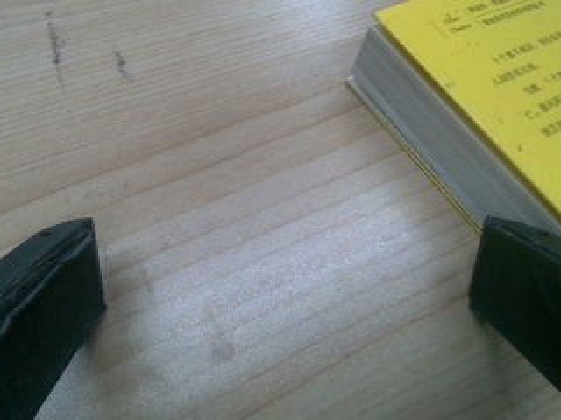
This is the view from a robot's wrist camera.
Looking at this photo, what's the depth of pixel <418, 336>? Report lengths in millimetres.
96 millimetres
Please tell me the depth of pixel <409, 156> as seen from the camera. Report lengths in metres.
0.119 metres
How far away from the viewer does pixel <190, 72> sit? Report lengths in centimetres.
12.9 centimetres
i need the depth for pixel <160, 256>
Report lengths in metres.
0.099 metres
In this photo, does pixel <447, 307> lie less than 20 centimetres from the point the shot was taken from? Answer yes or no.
yes
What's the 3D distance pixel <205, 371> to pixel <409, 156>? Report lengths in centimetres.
8.4 centimetres
